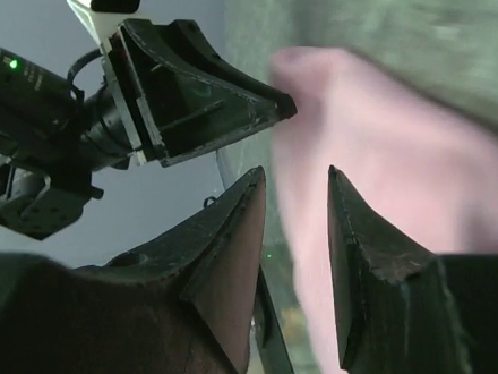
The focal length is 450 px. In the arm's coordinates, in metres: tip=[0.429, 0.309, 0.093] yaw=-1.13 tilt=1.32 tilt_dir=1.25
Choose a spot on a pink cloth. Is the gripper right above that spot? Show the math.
Pink cloth: at (431, 171)
Spot straight below the gripper: (448, 164)
Offset right in the picture ≈ -0.009 m
Offset up in the picture ≈ -0.005 m
Picture right, in the arm's axes = (cos(yaw), sin(yaw)) = (cos(-1.13), sin(-1.13)) = (0.427, -0.904)
Picture up, in the arm's axes = (-sin(yaw), cos(yaw)) = (0.904, 0.427)
Move = offset right × picture right + offset up × picture up = -0.009 × (0.427, -0.904) + (-0.005) × (0.904, 0.427) = (-0.008, 0.006) m
Goal = tip + move = (0.429, 0.309) + (-0.008, 0.006) = (0.421, 0.315) m
Length of the move = √((-0.008)² + 0.006²) = 0.010 m
Lined up (within 0.02 m)? 0.010 < 0.02, so yes
